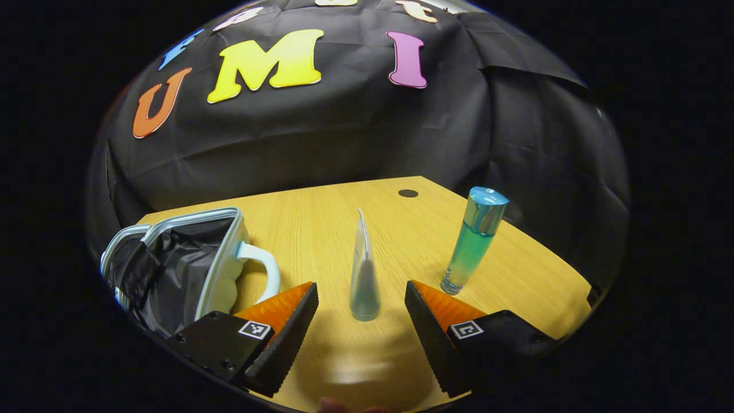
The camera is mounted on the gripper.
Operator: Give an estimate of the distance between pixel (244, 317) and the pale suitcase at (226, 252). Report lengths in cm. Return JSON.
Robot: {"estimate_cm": 11.2}
